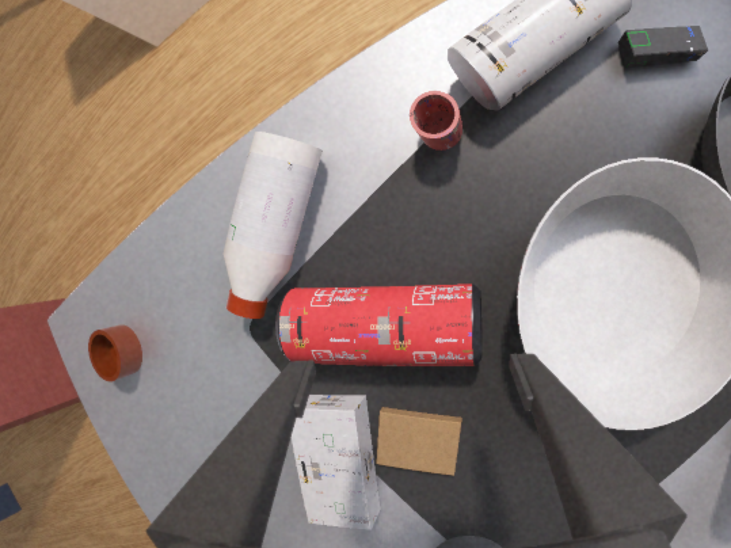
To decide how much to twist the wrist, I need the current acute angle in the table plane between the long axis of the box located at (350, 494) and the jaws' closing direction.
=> 87 deg.
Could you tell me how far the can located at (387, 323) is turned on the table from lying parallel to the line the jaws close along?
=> 1 deg.
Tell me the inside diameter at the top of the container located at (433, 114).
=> 26 mm.
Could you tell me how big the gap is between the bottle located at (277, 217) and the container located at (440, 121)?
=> 67 mm.
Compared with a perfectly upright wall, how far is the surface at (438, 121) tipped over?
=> 90 deg.
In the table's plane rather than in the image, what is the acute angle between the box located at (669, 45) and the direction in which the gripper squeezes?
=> 8 deg.
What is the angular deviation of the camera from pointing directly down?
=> 17 deg.
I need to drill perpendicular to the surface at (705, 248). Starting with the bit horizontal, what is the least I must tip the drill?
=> 22 deg.
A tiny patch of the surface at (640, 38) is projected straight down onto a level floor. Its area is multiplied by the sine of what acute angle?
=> 90 deg.
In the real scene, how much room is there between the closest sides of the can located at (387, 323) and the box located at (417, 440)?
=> 45 mm.
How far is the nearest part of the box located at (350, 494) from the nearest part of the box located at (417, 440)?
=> 5 mm.
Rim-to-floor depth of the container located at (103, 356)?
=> 27 mm.
